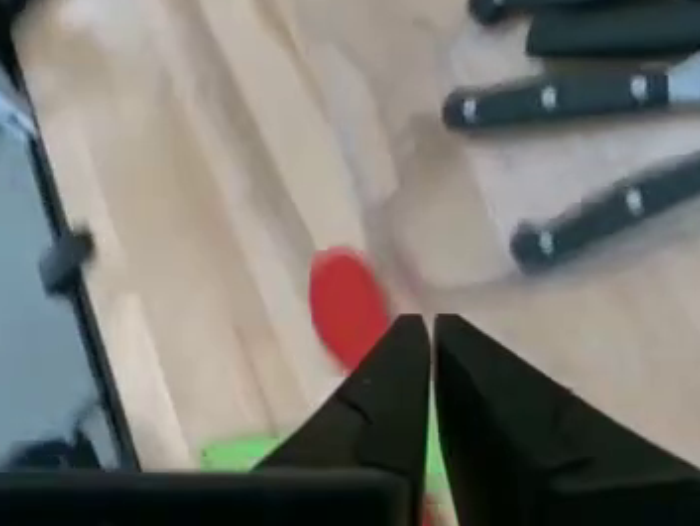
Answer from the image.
| estimated 3D distance, the surface at (x=695, y=66) to the surface at (x=681, y=159) | 39 mm. |
| the surface at (x=185, y=86) camera range | 429 mm. |
| distance camera to the surface at (x=681, y=159) | 266 mm. |
| farther from camera (the surface at (x=695, y=66) vs the surface at (x=474, y=195)) | The surface at (x=474, y=195). |
| the surface at (x=649, y=2) vs the surface at (x=296, y=217) nearer camera | The surface at (x=649, y=2). |
